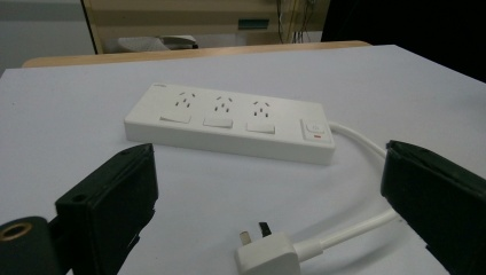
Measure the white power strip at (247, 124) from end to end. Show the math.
Physical size ≈ 21.0 cm
Opposite edges: (132, 110), (330, 135)
Size in the image = √((330 - 132)² + (135 - 110)²) = 200 px
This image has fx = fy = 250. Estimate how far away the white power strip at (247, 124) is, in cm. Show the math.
Depth = focal length × physical size / size in the image = 250 × 21.0 / 200 = 26.2 cm
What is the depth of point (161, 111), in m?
0.26
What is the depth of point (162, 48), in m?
1.76
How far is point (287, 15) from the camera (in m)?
1.60
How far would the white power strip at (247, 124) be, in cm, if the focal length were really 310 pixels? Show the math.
Depth = focal length × physical size / size in the image = 310 × 21.0 / 200 = 32.5 cm
